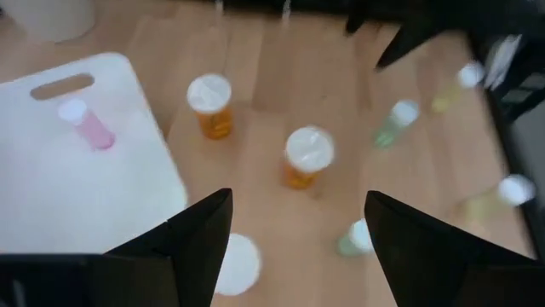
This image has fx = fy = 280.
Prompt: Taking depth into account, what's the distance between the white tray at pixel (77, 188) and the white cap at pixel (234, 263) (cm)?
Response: 20.1 cm

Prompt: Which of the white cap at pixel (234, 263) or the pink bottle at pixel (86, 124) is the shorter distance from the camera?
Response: the white cap

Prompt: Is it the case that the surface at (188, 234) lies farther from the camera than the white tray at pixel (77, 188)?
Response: no

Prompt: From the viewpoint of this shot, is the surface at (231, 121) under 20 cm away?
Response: no

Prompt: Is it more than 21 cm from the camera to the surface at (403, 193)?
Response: yes

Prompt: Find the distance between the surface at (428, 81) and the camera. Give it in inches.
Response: 16.1 in

